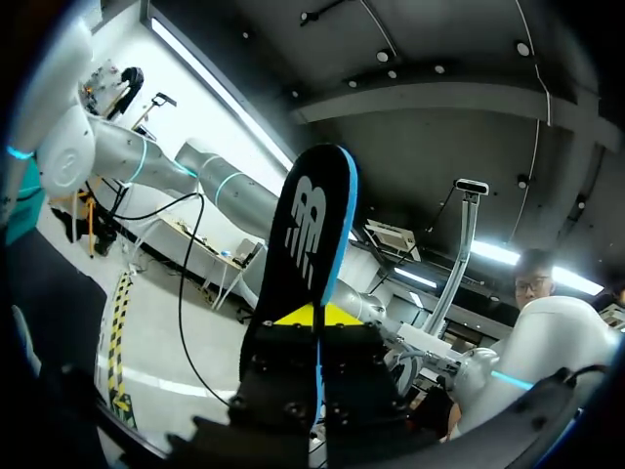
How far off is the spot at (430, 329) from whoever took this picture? about 1.7 feet
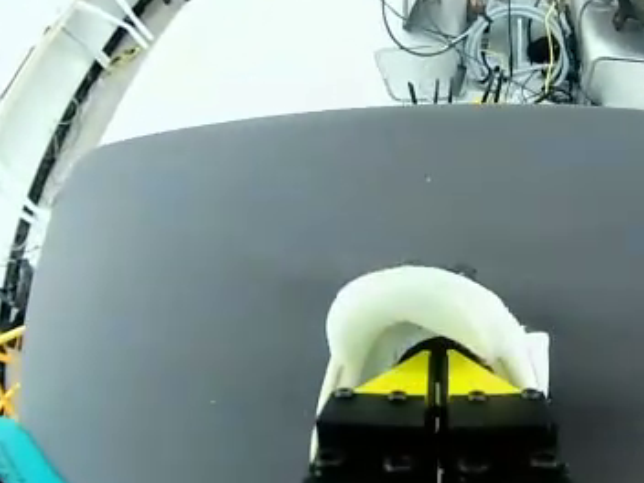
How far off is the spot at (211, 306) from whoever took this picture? about 0.9 feet
